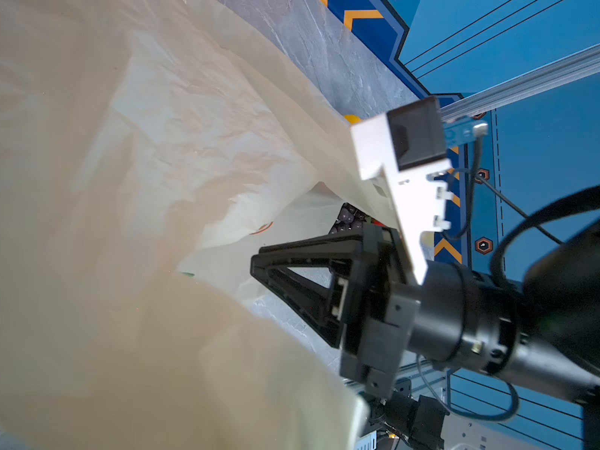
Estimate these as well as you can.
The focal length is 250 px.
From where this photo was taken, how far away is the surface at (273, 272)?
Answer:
approximately 7 in
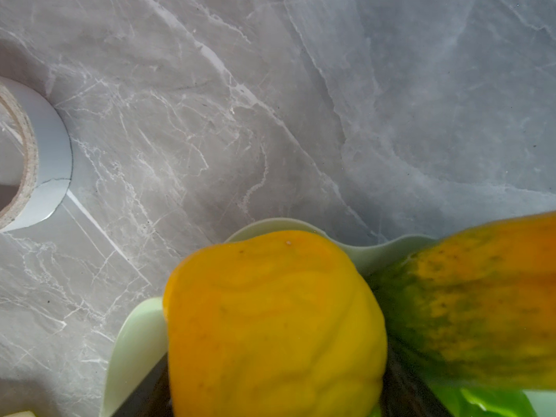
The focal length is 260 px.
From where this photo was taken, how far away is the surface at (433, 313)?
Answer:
approximately 3 in
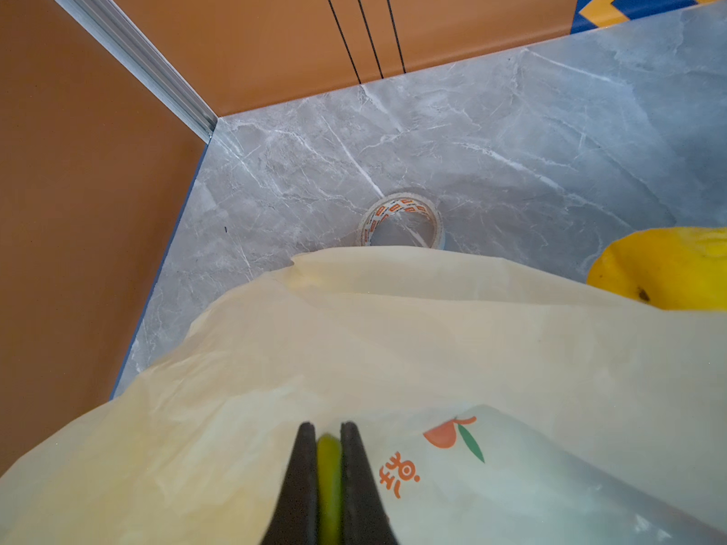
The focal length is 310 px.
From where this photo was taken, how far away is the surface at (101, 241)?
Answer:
approximately 18 in
